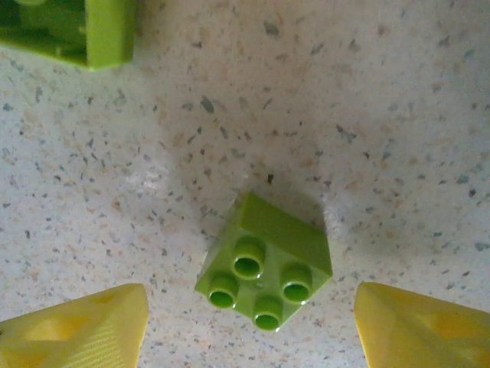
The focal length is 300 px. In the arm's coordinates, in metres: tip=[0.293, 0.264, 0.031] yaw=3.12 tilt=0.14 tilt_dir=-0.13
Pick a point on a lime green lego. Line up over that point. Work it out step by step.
Lime green lego: pixel (268, 264)
Spot straight below the gripper: (250, 298)
Gap right in the image ~ 0.006 m
Gap up in the image ~ 0.014 m
Image right, in the arm's axes = (cos(yaw), sin(yaw)) = (cos(3.12), sin(3.12)) = (-1.000, 0.022)
Image up, in the arm's axes = (-sin(yaw), cos(yaw)) = (-0.022, -1.000)
Move = gap right * image right + gap up * image up = 0.006 * (-1.000, 0.022) + 0.014 * (-0.022, -1.000) = (-0.006, -0.014) m
Target = tip + move = (0.293, 0.264) + (-0.006, -0.014) = (0.287, 0.250) m
Length of the move = sqrt((-0.006)**2 + (-0.014)**2) = 0.015 m
Already lined up (within 0.02 m)? 0.015 < 0.02, so yes
